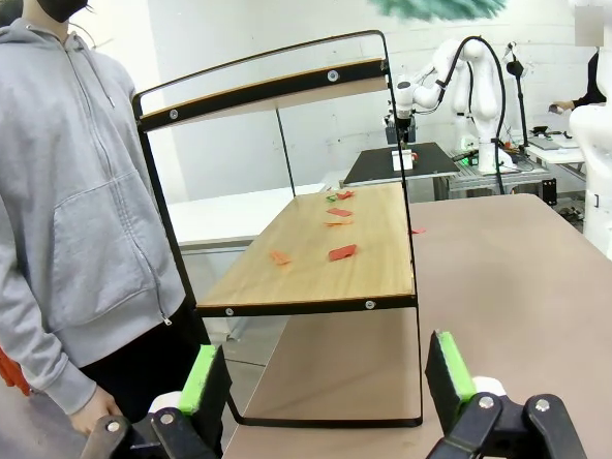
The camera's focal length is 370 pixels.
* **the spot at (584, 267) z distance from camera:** 0.535 m
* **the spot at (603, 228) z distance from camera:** 0.741 m
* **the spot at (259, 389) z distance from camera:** 0.442 m
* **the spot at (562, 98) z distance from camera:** 2.811 m
